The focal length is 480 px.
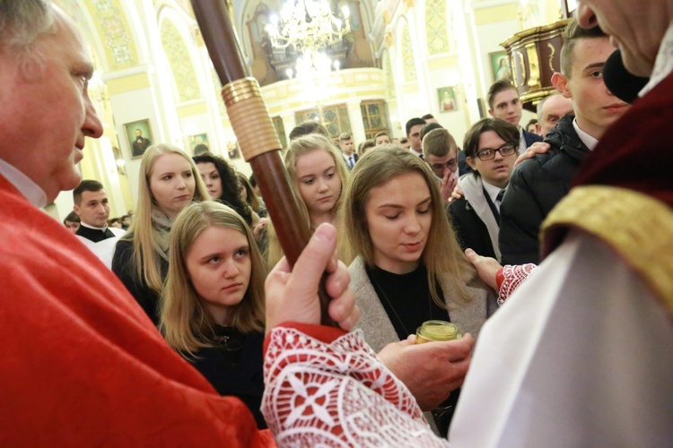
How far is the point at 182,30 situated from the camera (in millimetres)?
15305

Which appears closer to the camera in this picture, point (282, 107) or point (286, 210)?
point (286, 210)

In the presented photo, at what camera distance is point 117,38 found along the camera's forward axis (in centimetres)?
1051

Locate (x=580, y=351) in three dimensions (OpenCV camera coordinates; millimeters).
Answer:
(238, 125, 471)

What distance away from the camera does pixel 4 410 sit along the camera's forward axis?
2.56 ft

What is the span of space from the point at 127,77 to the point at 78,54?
10647 millimetres

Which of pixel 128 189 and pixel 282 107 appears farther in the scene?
pixel 282 107

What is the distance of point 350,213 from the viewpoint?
217cm

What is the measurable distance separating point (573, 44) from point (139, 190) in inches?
103

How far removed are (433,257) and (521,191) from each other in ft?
2.37

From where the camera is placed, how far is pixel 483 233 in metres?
3.22

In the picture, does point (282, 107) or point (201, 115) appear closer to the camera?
point (201, 115)

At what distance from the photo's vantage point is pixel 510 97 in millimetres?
4816

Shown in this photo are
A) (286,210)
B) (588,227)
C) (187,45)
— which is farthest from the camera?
(187,45)

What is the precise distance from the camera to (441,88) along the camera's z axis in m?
15.2

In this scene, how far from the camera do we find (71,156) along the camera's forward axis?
1.15 meters

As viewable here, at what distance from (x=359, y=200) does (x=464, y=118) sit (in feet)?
45.4

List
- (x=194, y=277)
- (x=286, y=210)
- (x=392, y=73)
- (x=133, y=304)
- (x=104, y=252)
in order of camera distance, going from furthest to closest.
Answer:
(x=392, y=73) → (x=104, y=252) → (x=194, y=277) → (x=133, y=304) → (x=286, y=210)

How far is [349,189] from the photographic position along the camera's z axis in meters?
2.22

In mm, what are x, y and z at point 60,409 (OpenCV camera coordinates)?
(-463, 311, 810)

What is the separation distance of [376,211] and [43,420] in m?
1.45

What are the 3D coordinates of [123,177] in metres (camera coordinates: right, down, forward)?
(-5.29, -1.15, 11.98)

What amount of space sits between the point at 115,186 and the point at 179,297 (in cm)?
929
